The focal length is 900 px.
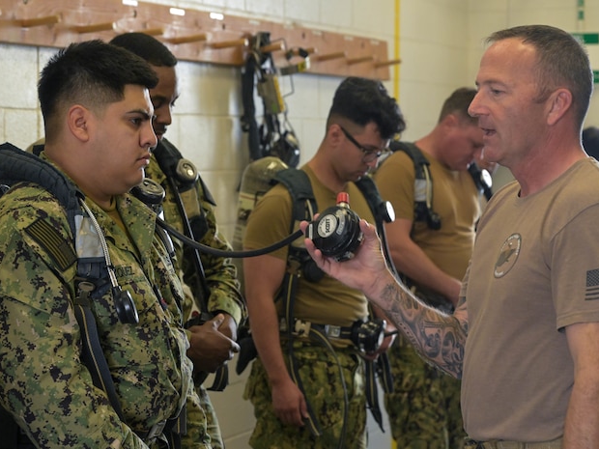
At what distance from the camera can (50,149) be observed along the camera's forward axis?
6.98ft

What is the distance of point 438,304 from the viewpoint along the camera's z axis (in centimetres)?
386

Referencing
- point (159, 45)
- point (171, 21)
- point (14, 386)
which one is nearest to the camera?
point (14, 386)

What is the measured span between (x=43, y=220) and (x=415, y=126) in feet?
13.3

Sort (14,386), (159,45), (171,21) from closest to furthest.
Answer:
(14,386) < (159,45) < (171,21)

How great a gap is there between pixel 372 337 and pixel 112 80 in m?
1.50

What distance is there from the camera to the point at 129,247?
2091 mm

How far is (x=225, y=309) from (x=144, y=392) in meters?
0.80

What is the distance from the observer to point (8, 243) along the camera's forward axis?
1847 mm

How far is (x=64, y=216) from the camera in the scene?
1.92 metres

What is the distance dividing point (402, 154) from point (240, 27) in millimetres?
978

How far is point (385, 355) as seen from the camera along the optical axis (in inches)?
139

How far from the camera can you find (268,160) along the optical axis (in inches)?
143

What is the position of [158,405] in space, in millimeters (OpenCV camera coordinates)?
(-314, 404, 2005)

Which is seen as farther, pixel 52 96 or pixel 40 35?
pixel 40 35

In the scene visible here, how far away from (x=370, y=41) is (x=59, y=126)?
10.9ft

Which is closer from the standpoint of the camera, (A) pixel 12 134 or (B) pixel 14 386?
(B) pixel 14 386

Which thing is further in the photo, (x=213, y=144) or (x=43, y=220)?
(x=213, y=144)

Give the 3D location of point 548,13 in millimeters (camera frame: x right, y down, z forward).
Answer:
(1722, -1465, 6233)

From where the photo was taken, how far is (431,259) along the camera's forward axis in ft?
12.8

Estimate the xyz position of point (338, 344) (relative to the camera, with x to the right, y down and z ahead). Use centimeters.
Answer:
(14, 43, 324)

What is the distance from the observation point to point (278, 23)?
444cm

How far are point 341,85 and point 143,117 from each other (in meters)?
1.45
